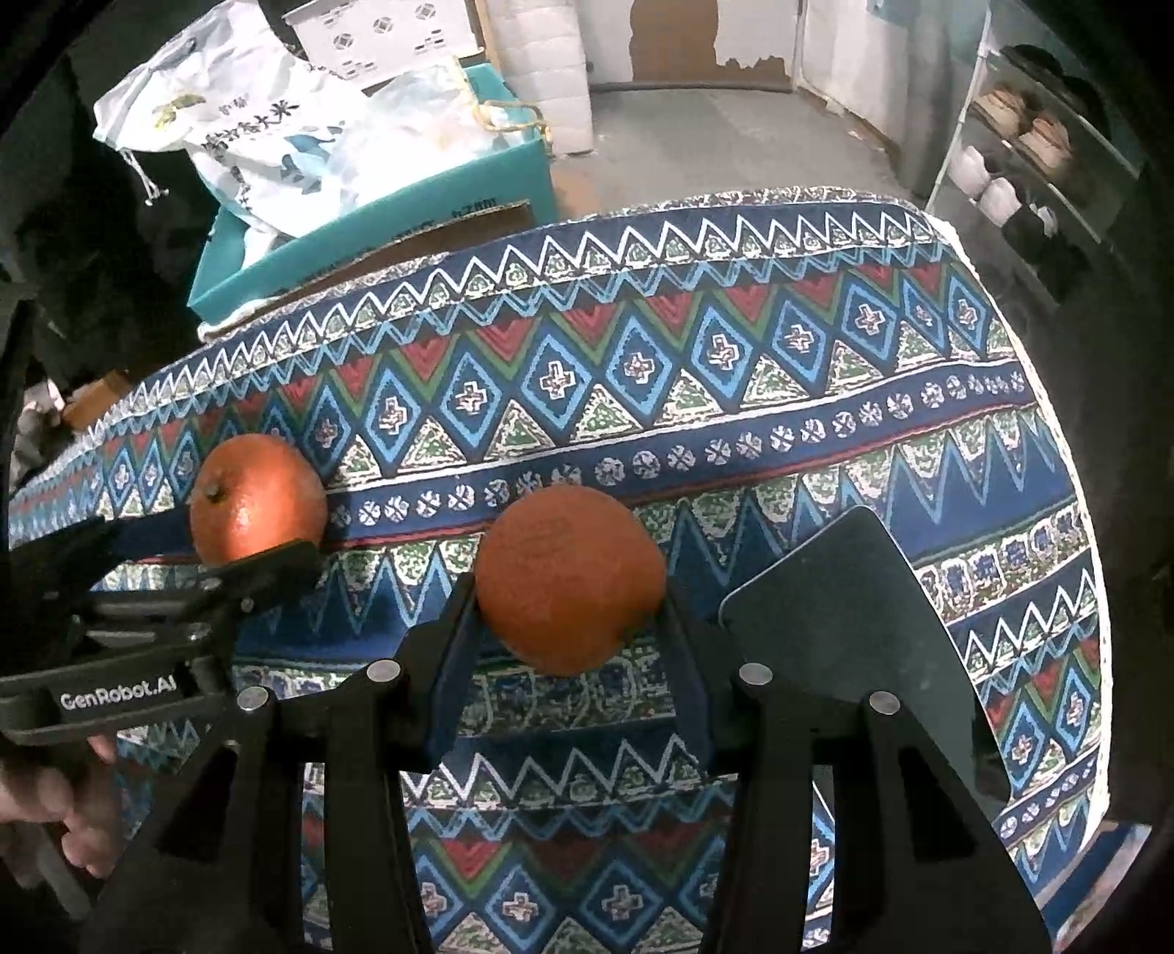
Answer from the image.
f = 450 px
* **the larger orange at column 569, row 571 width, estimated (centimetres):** 4.1
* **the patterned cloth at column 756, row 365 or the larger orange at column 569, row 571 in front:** larger orange
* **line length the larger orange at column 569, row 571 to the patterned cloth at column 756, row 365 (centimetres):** 13.2
